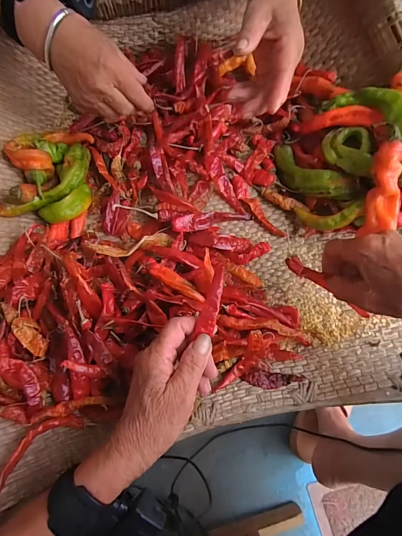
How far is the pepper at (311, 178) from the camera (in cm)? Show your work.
Edge pixels: (273, 154), (358, 197)
Real span ≈ 12.2 cm
Apparent span = √((358 - 273)² + (197 - 154)²) = 95 px
Focal length ≈ 320 px
Depth = focal length · real span / apparent span = 320 · 12.2 / 95 = 41.1 cm
